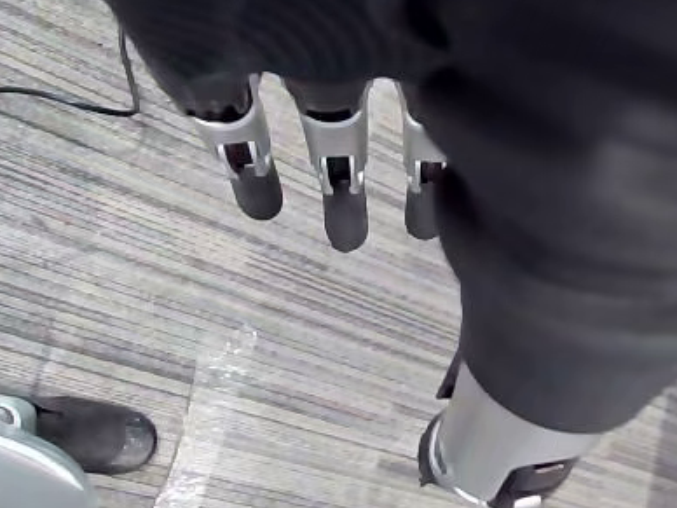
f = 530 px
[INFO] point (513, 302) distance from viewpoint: 0.062 m.
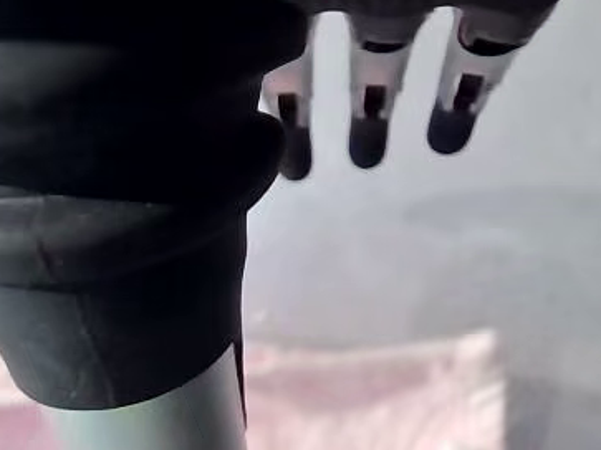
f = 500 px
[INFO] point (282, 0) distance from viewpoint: 0.056 m.
